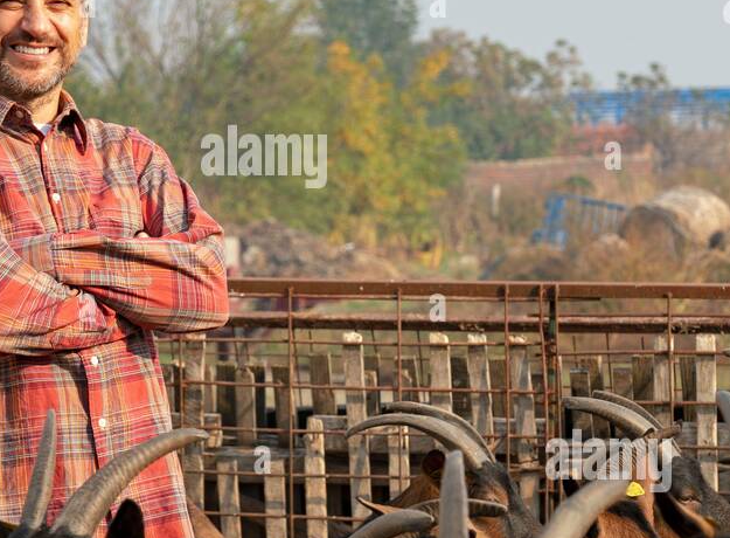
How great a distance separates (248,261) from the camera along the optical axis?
28.7 m

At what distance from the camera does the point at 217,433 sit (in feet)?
27.0

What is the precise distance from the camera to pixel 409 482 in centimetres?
743

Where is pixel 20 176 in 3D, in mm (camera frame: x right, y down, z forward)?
(-712, -192, 3457)

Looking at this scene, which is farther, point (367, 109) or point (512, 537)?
point (367, 109)

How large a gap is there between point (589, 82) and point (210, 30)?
2492cm

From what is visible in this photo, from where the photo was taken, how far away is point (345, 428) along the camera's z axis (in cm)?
802

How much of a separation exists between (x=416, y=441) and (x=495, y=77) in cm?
5094

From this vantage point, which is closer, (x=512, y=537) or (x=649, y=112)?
(x=512, y=537)

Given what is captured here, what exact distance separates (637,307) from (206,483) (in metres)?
13.3

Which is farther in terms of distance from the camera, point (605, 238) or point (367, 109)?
point (367, 109)

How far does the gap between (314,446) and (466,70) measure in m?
53.2

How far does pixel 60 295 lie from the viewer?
327cm

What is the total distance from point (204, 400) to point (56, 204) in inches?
209

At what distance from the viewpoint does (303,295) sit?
736cm

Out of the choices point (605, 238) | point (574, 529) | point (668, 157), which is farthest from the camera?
point (668, 157)

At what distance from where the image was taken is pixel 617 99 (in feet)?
170

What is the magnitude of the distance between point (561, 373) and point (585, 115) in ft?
161

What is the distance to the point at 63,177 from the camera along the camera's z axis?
11.5ft

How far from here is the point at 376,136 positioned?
40.0 m

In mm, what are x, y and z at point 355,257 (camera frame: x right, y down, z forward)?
(-175, -205, 31103)

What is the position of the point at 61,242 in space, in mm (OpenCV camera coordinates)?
(-604, -52, 3335)

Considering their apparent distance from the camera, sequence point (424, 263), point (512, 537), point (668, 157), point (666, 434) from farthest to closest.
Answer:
point (668, 157), point (424, 263), point (666, 434), point (512, 537)
